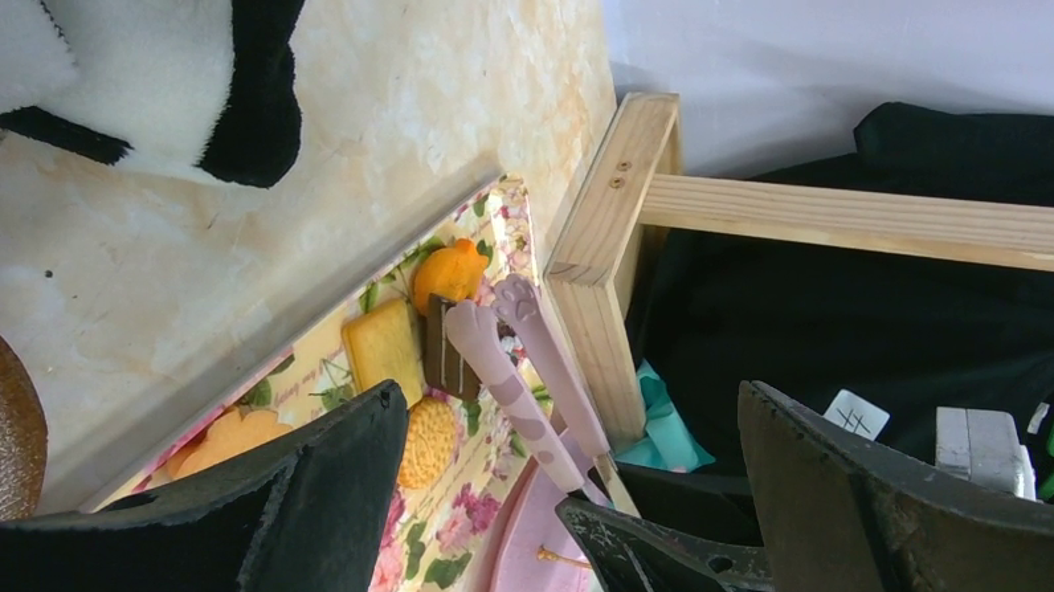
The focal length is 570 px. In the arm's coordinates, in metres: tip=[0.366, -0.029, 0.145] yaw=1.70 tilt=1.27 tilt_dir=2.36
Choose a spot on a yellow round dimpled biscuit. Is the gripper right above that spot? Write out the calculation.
Yellow round dimpled biscuit: at (431, 436)
Spot straight below the gripper: (216, 338)
Gap right in the image ~ 0.100 m
Gap up in the image ~ -0.079 m
Image right, in the arm's axes = (cos(yaw), sin(yaw)) = (cos(1.70), sin(1.70)) = (-0.129, 0.992)
Image up, in the arm's axes = (-sin(yaw), cos(yaw)) = (-0.992, -0.129)
Move = gap right * image right + gap up * image up = 0.100 * (-0.129, 0.992) + (-0.079) * (-0.992, -0.129) = (0.065, 0.109) m
New position = tip + move = (0.366, -0.029) + (0.065, 0.109) = (0.431, 0.080) m
Distance to move = sqrt(0.065**2 + 0.109**2) = 0.127 m
Lined up (within 0.02 m)? 0.127 >= 0.02, so no
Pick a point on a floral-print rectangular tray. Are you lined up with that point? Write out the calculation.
Floral-print rectangular tray: at (438, 522)
Spot straight below the gripper: (216, 338)
Gap right in the image ~ 0.125 m
Gap up in the image ~ -0.150 m
Image right, in the arm's axes = (cos(yaw), sin(yaw)) = (cos(1.70), sin(1.70)) = (-0.129, 0.992)
Image up, in the arm's axes = (-sin(yaw), cos(yaw)) = (-0.992, -0.129)
Move = gap right * image right + gap up * image up = 0.125 * (-0.129, 0.992) + (-0.150) * (-0.992, -0.129) = (0.133, 0.143) m
New position = tip + move = (0.366, -0.029) + (0.133, 0.143) = (0.499, 0.114) m
Distance to move = sqrt(0.133**2 + 0.143**2) = 0.195 m
Lined up (within 0.02 m)? 0.195 >= 0.02, so no
